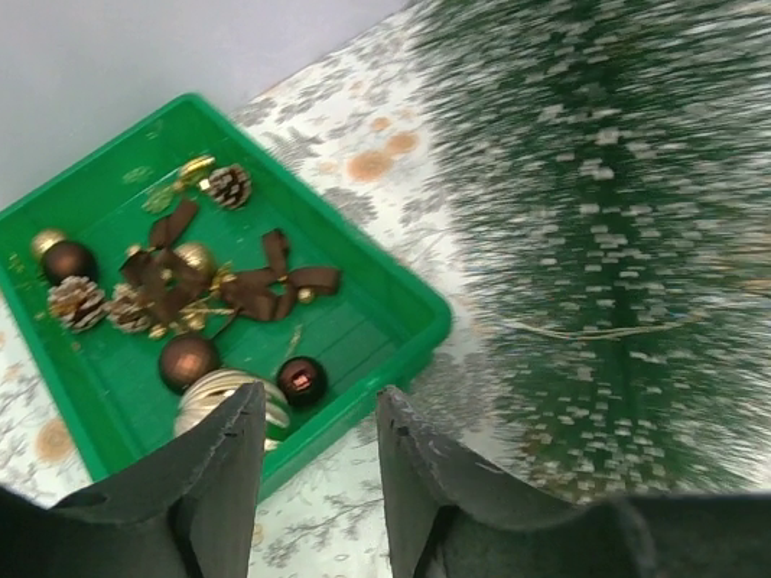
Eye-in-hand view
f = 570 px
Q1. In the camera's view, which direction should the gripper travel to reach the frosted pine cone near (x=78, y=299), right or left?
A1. Left.

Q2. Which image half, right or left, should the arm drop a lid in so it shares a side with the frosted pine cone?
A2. Left.

